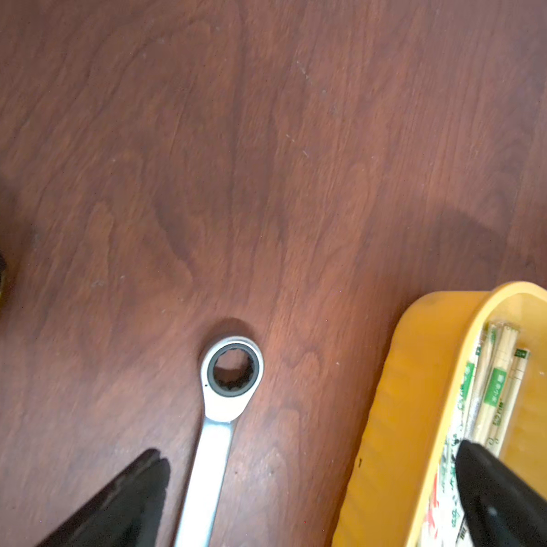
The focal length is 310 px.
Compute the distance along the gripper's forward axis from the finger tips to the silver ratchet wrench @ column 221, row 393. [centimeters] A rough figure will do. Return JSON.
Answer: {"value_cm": 5}
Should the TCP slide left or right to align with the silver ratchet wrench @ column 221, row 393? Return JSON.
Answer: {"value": "left"}
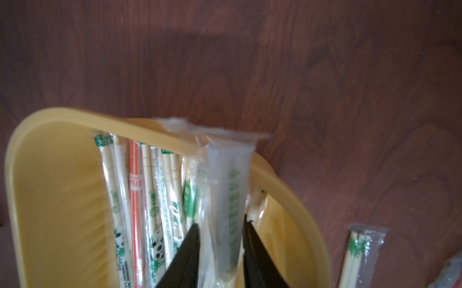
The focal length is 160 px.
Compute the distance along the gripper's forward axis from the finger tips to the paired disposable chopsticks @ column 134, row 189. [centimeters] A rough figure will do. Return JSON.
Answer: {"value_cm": 3}
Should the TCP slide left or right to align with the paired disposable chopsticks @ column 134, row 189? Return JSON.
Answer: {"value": "left"}
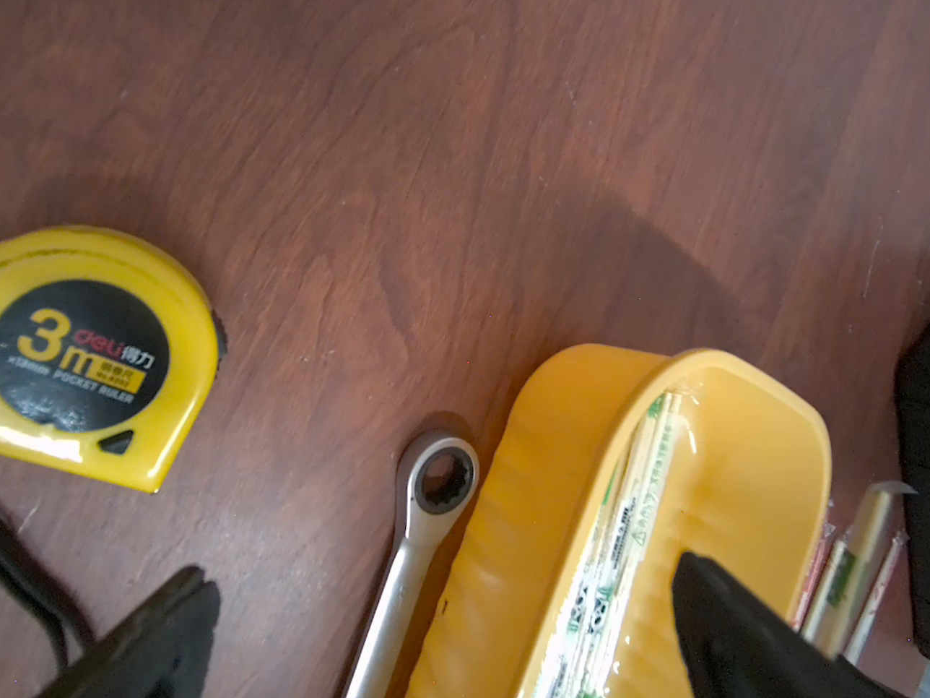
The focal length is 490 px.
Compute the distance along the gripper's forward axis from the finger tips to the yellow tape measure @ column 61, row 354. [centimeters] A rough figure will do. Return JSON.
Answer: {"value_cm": 3}
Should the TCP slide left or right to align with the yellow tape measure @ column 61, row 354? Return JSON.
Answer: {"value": "left"}
